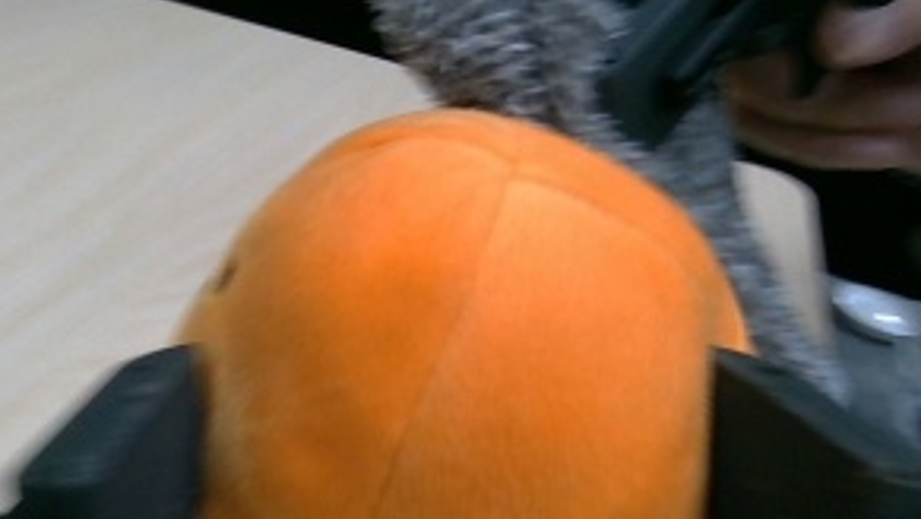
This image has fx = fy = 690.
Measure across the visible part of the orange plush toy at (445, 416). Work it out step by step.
True size ≈ 6.3 cm
Endpoints: (210, 416), (707, 416)
Size in pixels = 707 - 210 = 497 px
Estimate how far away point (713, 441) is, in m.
0.088
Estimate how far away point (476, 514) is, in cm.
7.5
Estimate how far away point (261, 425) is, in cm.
8.2
